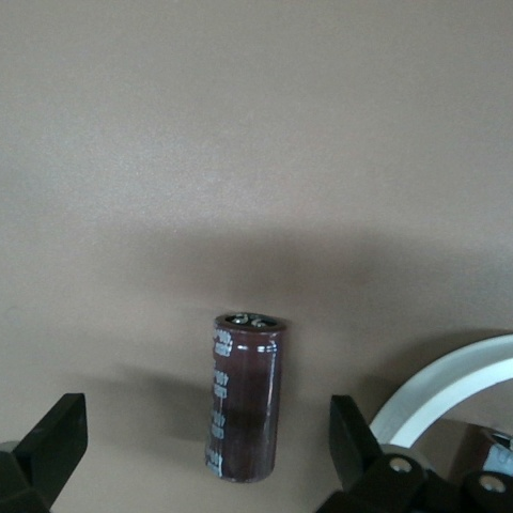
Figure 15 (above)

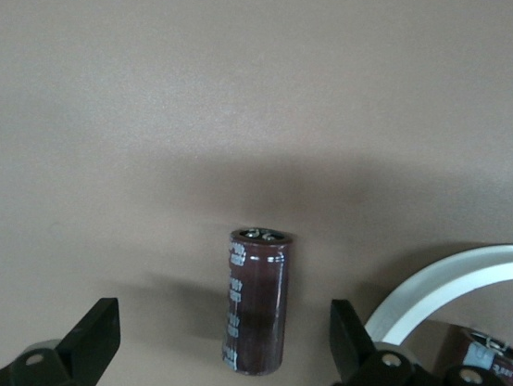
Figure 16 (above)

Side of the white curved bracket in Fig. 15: right.
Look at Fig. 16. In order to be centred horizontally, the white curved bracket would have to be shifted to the left.
